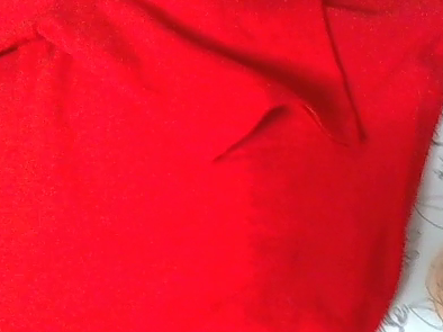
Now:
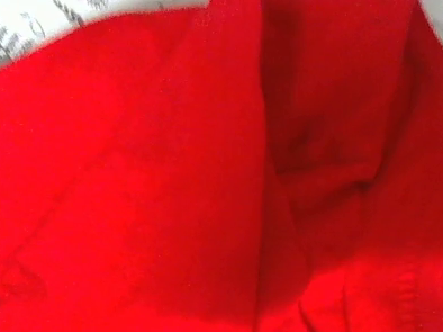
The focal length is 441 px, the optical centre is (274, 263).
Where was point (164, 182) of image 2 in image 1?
out of view
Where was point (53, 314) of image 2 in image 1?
out of view
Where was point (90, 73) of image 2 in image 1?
out of view
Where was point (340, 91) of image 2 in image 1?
out of view
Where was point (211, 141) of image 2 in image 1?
out of view
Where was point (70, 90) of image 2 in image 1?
out of view
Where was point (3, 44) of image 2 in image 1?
out of view
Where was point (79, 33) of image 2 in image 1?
out of view
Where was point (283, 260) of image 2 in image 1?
out of view
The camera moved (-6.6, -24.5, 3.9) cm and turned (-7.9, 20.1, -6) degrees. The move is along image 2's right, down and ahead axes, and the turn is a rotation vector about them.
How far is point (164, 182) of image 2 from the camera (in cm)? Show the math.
Match in image 1: out of view, so can't triangulate
Depth ≈ 15.5 cm
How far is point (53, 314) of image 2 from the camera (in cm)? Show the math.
Match in image 1: out of view, so can't triangulate
Depth ≈ 15.7 cm
